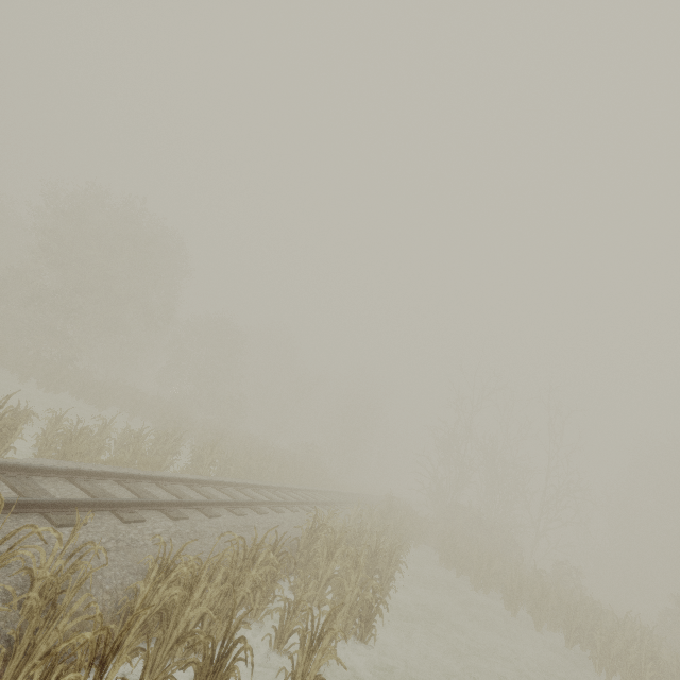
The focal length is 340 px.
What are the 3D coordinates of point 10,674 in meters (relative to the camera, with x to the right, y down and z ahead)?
(-3.21, 3.25, 3.30)

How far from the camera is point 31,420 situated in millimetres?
10453

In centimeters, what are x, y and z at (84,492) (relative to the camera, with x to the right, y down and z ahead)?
(-514, 307, 684)

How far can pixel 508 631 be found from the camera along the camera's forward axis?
1230 cm

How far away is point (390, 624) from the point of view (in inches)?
367

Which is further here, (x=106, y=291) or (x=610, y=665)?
(x=106, y=291)

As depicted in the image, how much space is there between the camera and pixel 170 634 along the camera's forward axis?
14.0 ft

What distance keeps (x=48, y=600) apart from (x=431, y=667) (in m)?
8.31

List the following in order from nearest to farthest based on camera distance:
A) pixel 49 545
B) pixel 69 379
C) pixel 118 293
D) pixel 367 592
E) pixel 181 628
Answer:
pixel 181 628
pixel 49 545
pixel 367 592
pixel 69 379
pixel 118 293

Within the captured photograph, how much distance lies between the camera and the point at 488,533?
24.9 metres

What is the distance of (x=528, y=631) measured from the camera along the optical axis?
1315cm

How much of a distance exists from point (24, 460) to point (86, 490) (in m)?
2.25

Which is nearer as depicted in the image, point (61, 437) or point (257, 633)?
point (257, 633)

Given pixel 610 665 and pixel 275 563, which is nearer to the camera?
pixel 275 563

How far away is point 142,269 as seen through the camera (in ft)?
85.9

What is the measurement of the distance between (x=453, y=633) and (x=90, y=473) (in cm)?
1109

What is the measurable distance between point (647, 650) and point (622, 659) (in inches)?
65.3

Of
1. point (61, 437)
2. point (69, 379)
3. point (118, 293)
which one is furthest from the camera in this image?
point (118, 293)

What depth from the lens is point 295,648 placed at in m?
6.64
